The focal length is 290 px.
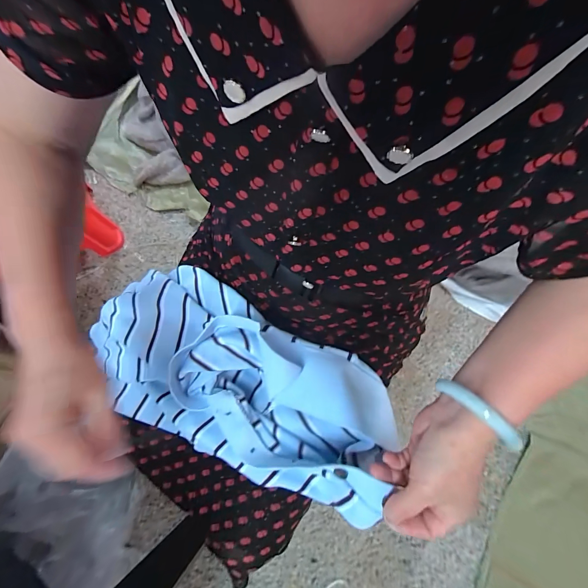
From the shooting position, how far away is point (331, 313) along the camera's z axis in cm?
32.6

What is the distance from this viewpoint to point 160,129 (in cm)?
125.7

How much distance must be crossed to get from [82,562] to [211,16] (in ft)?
3.597

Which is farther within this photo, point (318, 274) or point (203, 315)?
point (203, 315)

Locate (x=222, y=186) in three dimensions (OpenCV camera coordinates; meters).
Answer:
(-0.055, -0.083, 0.227)

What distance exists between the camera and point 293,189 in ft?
0.650

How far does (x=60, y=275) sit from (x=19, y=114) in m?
0.134

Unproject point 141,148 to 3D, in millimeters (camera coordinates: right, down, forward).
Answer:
(-653, -621, 1254)

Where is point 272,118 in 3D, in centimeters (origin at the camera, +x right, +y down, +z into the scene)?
(-1.3, -10.2, 17.1)

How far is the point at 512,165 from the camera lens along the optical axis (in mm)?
139

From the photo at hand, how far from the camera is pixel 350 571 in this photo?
2.570ft

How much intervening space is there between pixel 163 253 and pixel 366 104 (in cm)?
115.0

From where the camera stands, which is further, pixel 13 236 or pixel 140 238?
pixel 140 238

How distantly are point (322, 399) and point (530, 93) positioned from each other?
11.40 inches

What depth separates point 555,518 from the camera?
812mm

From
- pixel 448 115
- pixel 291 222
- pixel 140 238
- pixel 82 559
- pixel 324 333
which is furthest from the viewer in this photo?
pixel 140 238

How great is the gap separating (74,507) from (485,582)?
1.124m

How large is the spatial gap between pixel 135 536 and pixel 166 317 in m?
0.802

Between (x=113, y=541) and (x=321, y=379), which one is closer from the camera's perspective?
(x=321, y=379)

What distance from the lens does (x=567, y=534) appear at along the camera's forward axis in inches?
31.25

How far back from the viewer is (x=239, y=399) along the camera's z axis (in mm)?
340

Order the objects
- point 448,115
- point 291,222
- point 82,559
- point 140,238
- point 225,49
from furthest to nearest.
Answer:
point 140,238 > point 82,559 > point 291,222 > point 225,49 > point 448,115

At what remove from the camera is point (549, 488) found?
2.765 feet
